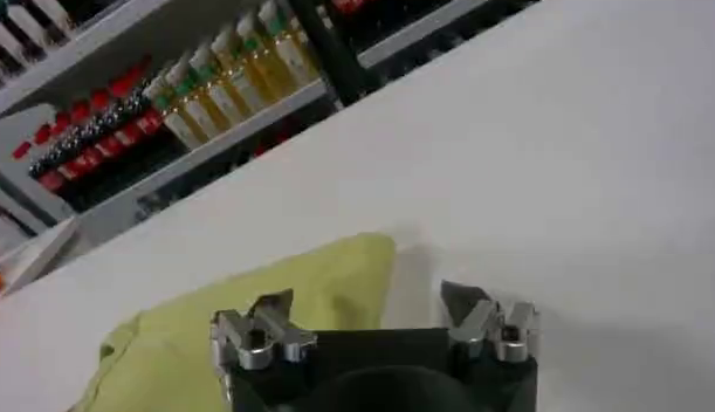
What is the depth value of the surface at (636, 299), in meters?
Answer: 0.174 meters
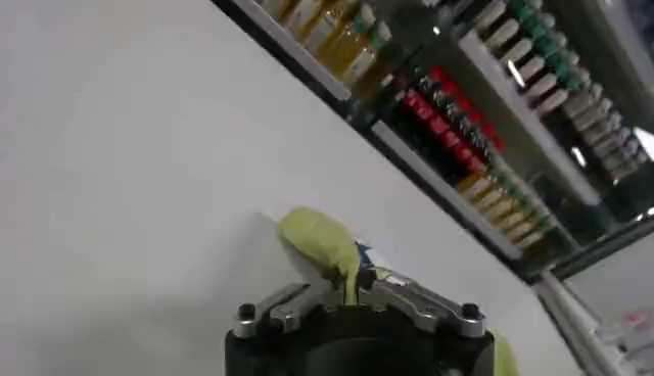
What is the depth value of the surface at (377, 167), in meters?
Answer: 0.548 meters
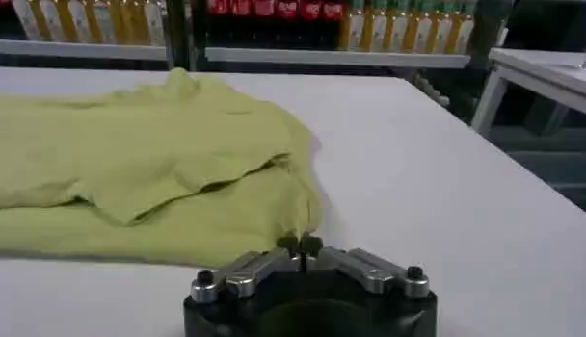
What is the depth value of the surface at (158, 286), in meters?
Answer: 0.194 meters
